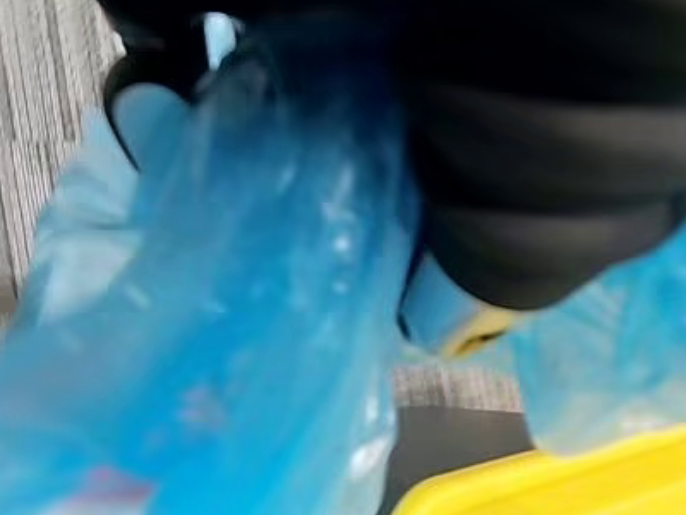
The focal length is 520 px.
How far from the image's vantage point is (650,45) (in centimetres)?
4.6

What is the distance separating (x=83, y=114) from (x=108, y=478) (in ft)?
1.915

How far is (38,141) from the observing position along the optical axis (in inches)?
22.25

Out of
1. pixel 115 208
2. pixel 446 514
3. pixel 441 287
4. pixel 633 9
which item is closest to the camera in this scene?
pixel 633 9

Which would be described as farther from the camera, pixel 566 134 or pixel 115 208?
pixel 115 208

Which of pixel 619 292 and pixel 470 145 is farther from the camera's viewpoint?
pixel 619 292

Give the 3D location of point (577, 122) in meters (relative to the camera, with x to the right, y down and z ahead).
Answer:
(0.023, -0.013, 0.052)

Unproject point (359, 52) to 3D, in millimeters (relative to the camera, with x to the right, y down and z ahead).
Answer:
(2, -26, 69)

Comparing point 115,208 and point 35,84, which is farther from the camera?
point 35,84

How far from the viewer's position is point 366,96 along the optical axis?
71mm

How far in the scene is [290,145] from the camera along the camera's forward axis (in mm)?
77

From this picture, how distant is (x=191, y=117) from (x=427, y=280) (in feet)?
0.154

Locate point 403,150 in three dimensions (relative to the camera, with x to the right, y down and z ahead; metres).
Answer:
(0.008, -0.015, 0.072)

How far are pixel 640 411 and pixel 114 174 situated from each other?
122 mm

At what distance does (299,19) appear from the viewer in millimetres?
70

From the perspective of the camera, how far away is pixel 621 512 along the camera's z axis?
23.6 centimetres

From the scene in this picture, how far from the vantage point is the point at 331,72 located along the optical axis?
0.072 meters

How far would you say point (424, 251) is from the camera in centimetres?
7.7

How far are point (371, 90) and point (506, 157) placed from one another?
2.3 cm

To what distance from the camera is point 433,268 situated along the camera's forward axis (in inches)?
3.03

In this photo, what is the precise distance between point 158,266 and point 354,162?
41 mm

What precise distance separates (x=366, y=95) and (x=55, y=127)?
1.986 ft

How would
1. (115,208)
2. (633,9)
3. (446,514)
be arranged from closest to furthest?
(633,9), (115,208), (446,514)
